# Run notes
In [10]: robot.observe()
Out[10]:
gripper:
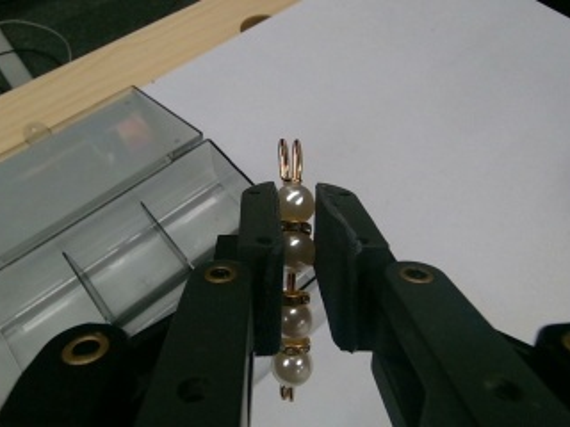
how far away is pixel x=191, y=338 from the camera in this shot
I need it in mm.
58 mm
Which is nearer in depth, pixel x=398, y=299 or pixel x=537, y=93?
Pixel x=398, y=299
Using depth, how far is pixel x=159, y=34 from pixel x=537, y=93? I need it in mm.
381 mm
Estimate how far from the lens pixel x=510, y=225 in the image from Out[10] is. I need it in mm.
297 mm
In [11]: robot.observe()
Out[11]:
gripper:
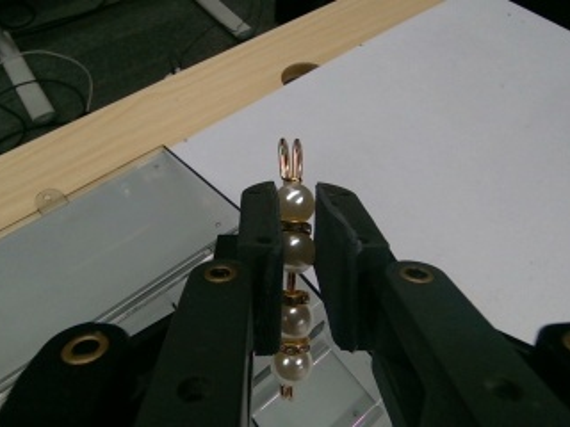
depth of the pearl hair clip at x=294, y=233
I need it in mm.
109 mm
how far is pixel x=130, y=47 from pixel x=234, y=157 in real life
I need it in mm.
1349 mm
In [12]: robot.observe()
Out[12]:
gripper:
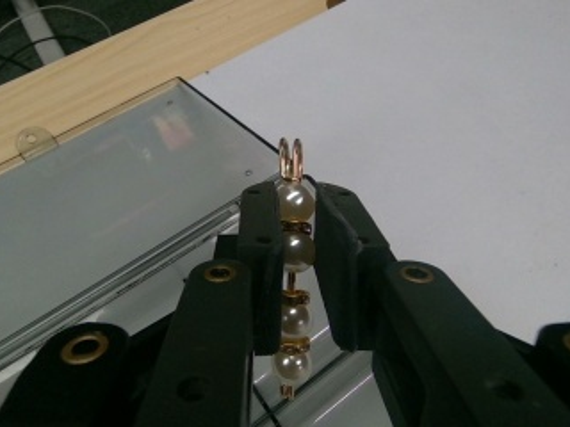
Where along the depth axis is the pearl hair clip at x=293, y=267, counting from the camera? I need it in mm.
106 mm
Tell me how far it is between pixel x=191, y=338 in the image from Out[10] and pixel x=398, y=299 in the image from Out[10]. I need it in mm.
36 mm
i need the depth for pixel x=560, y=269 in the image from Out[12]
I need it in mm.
181 mm
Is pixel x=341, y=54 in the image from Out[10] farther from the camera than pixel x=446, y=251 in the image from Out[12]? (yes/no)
Yes
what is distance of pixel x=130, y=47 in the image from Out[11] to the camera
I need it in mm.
1396 mm
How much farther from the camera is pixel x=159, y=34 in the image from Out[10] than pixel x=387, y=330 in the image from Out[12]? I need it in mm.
332 mm
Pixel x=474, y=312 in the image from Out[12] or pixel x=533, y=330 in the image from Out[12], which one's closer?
Pixel x=474, y=312 in the image from Out[12]
